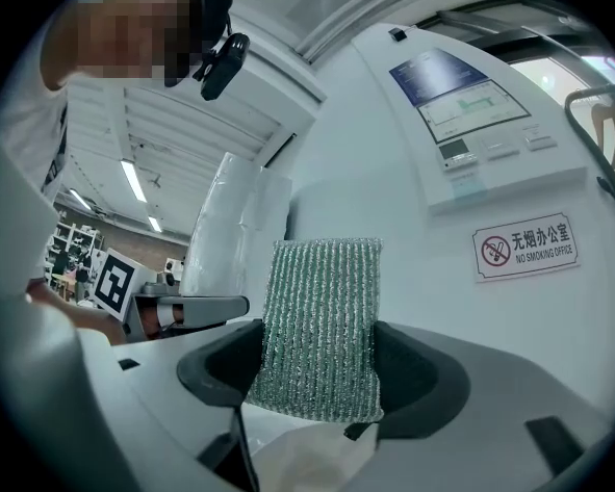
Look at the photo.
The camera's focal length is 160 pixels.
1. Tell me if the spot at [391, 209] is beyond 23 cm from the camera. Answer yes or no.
yes
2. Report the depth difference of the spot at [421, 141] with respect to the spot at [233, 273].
-19.9 cm
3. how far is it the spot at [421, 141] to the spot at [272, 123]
145.0 cm
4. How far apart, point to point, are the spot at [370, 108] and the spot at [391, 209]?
59.0 cm
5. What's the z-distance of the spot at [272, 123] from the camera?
126.7 cm
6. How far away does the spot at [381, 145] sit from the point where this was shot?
49.3 cm
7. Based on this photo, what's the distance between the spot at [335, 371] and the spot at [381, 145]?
67.0 cm
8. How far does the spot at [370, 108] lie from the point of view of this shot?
58.1 cm
